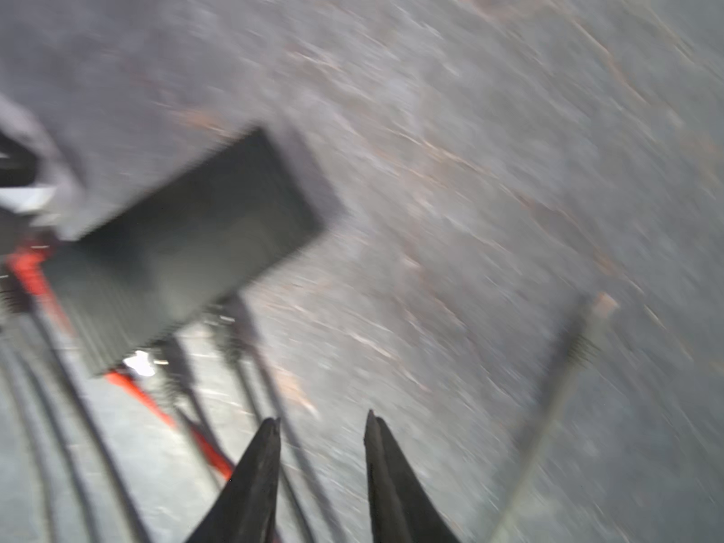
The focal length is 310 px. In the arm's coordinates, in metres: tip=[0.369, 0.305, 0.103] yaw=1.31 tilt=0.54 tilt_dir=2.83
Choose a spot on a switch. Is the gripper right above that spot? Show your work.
Switch: at (189, 235)
Spot straight below the gripper: (315, 362)
Error right in the picture ≈ -0.067 m
Error up in the picture ≈ 0.068 m
Picture right, in the arm's axes = (cos(yaw), sin(yaw)) = (cos(1.31), sin(1.31)) = (0.258, 0.966)
Picture up, in the arm's axes = (-sin(yaw), cos(yaw)) = (-0.966, 0.258)
Move = error right * picture right + error up * picture up = -0.067 * (0.258, 0.966) + 0.068 * (-0.966, 0.258) = (-0.083, -0.047) m
New position = tip + move = (0.369, 0.305) + (-0.083, -0.047) = (0.286, 0.258) m
Length of the move = sqrt((-0.083)^2 + (-0.047)^2) = 0.095 m
Lined up (within 0.02 m)? 0.095 >= 0.02, so no
